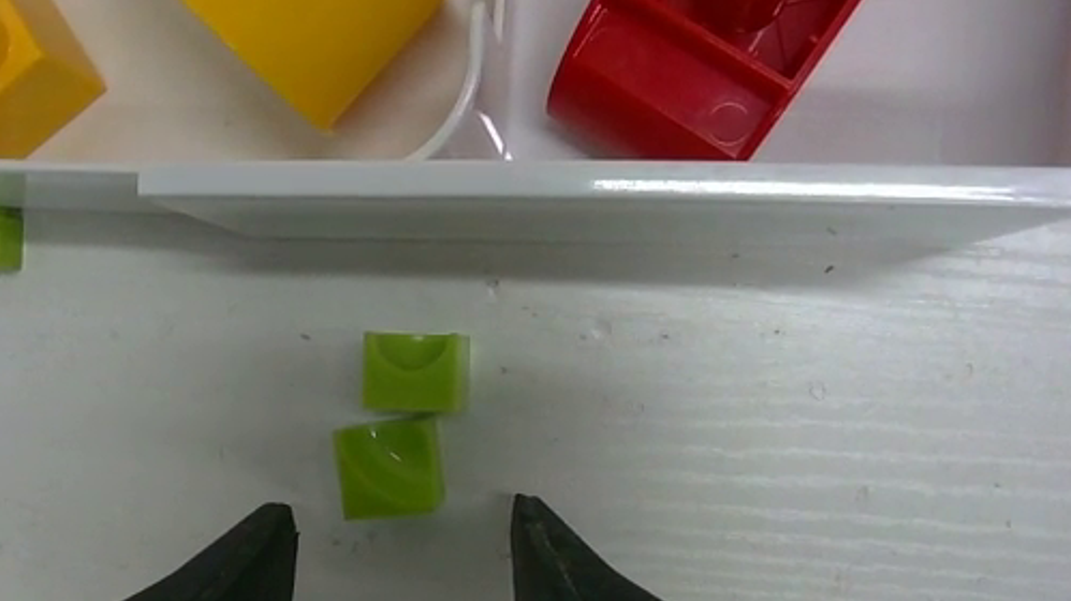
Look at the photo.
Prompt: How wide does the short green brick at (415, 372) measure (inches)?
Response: I'd estimate 0.7 inches.

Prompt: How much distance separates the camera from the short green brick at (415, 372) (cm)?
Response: Close to 13.9 centimeters.

